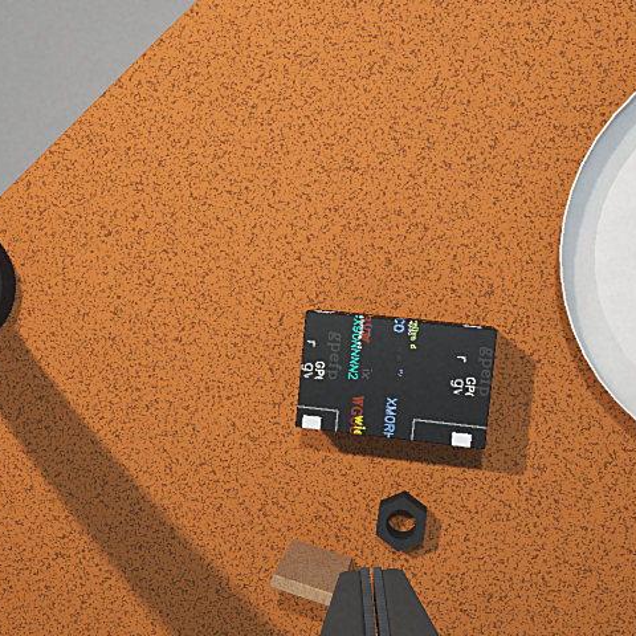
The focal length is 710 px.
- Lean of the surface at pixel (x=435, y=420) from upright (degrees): 90 degrees
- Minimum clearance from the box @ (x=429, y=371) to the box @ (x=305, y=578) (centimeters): 8.8 cm
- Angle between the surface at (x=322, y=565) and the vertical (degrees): 0 degrees
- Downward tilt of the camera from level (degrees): 81 degrees
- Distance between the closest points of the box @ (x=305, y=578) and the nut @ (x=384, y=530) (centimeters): 2.9 cm
